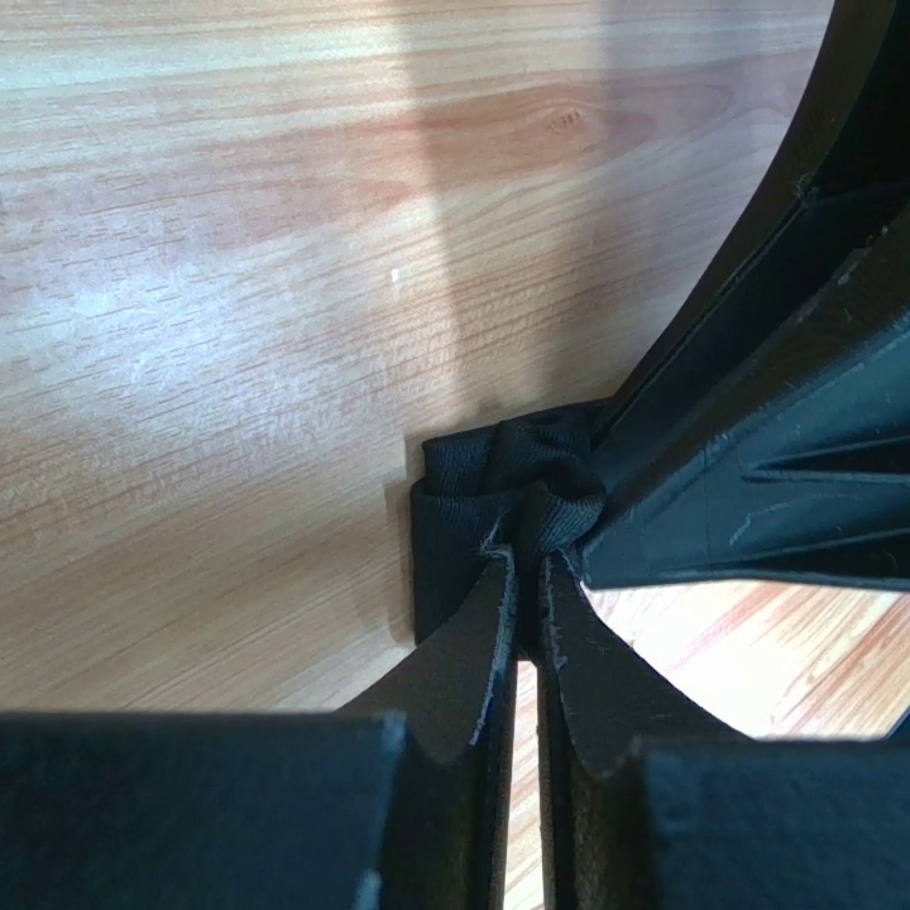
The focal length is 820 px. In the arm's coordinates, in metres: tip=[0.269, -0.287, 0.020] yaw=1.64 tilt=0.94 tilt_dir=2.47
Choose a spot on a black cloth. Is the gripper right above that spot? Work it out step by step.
Black cloth: pixel (511, 491)
Where the gripper would land: (473, 545)
Offset right in the image: about -0.003 m
Offset up in the image: about 0.014 m
Image right, in the arm's axes = (cos(yaw), sin(yaw)) = (cos(1.64), sin(1.64)) = (-0.069, 0.998)
Image up, in the arm's axes = (-sin(yaw), cos(yaw)) = (-0.998, -0.069)
Move = offset right * image right + offset up * image up = -0.003 * (-0.069, 0.998) + 0.014 * (-0.998, -0.069) = (-0.014, -0.004) m
Target = tip + move = (0.269, -0.287) + (-0.014, -0.004) = (0.255, -0.291) m
Length of the move = sqrt((-0.014)^2 + (-0.004)^2) = 0.015 m
Lined up (within 0.02 m)? 0.015 < 0.02, so yes
